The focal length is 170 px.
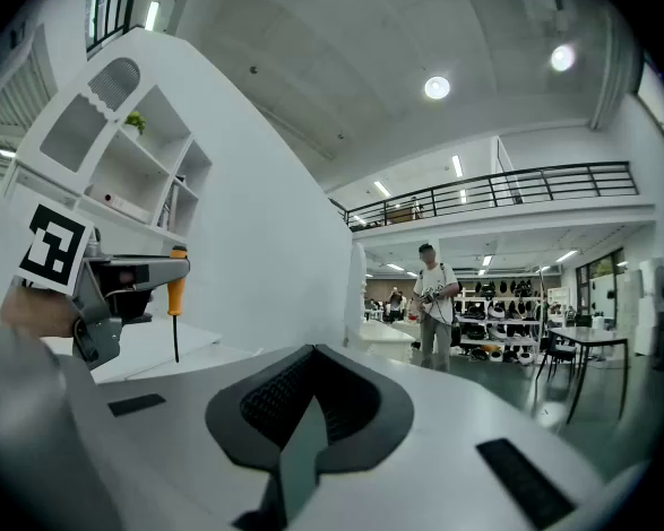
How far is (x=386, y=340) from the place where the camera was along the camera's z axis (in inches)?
45.92

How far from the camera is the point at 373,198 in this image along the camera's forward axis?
6.171 metres

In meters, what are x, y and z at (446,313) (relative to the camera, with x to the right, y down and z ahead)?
(1.215, 0.510, 1.617)

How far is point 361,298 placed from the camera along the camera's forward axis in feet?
4.510

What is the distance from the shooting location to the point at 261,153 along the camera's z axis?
1.455 m

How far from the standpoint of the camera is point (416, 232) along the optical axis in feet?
11.471

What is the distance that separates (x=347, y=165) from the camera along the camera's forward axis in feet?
16.129

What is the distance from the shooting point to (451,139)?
3087 millimetres

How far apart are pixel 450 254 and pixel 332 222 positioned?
3786mm

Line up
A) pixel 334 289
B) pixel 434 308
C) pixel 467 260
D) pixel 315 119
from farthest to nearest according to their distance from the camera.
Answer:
pixel 467 260 > pixel 315 119 > pixel 334 289 > pixel 434 308

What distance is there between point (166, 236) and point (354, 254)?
154.4cm

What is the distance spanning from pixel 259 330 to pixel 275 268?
0.594m

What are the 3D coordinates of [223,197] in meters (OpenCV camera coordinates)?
(-0.896, -0.570, 1.196)

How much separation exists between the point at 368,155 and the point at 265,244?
459.4 cm

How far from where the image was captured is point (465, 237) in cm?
310.6

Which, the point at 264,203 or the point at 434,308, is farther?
the point at 434,308

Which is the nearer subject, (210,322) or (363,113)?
(210,322)

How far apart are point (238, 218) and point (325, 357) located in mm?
1511

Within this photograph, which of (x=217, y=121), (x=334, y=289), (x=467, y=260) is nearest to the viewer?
(x=217, y=121)

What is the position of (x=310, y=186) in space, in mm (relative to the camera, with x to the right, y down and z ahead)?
(-255, -964, 1958)

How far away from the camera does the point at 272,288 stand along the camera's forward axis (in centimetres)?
152.9

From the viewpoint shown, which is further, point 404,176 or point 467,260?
point 404,176

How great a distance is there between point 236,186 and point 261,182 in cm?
26.6
